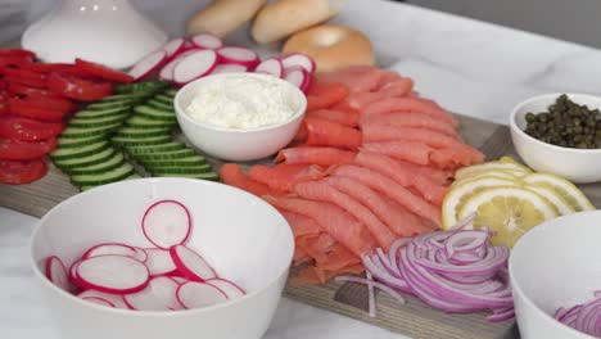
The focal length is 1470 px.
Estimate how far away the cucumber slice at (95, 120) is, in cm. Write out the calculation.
Opposite edges: (68, 123), (125, 118)
Actual size ≈ 4.9 cm
Apparent size = √((125 − 68)² + (123 − 118)²) = 57 px
Distance from the camera = focal length × actual size ÷ apparent size = 1470 × 4.9 ÷ 57 = 126.4 cm
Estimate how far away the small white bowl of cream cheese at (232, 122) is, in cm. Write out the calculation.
Opposite edges: (174, 109), (306, 109)
Actual size ≈ 11.0 cm
Apparent size = 306 − 174 = 132 px
Distance from the camera = focal length × actual size ÷ apparent size = 1470 × 11.0 ÷ 132 = 122.5 cm
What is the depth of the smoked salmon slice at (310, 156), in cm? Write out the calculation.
Opposite edges: (277, 154), (354, 158)
Actual size ≈ 6.3 cm
Apparent size = √((354 − 277)² + (158 − 154)²) = 77 px
Distance from the camera = focal length × actual size ÷ apparent size = 1470 × 6.3 ÷ 77 = 120.3 cm
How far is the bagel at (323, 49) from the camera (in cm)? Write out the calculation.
Opposite edges: (282, 54), (370, 41)
Actual size ≈ 8.7 cm
Apparent size = √((370 − 282)² + (54 − 41)²) = 89 px
Distance from the camera = focal length × actual size ÷ apparent size = 1470 × 8.7 ÷ 89 = 143.7 cm
